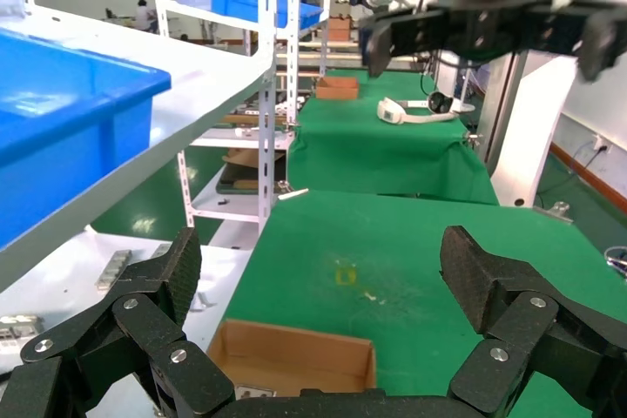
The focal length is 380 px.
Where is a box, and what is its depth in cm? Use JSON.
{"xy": [334, 87], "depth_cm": 162.1}
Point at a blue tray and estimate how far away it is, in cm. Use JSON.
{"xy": [65, 132], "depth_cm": 20.4}
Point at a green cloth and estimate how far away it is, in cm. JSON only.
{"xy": [332, 230], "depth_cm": 70.5}
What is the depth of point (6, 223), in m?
0.188
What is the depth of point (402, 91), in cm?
166.9
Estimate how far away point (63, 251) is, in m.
0.828
